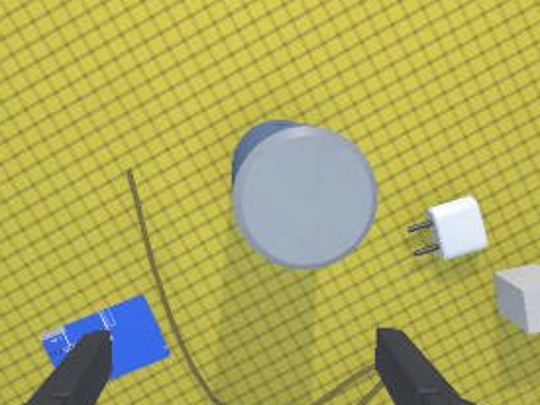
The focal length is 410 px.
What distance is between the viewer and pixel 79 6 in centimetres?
26.6

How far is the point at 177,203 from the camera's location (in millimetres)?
304

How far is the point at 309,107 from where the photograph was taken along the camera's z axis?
297mm

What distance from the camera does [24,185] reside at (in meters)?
0.291

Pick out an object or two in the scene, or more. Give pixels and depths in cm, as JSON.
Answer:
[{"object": "can", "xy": [301, 193], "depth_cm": 18.5}, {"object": "charger", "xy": [454, 229], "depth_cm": 31.1}, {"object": "block", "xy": [535, 297], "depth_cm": 30.9}, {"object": "card", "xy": [128, 337], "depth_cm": 32.3}]

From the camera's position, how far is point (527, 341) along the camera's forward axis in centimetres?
35.4

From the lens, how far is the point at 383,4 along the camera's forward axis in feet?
0.935

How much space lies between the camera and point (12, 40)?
0.267 meters

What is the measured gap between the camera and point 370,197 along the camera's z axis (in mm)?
188
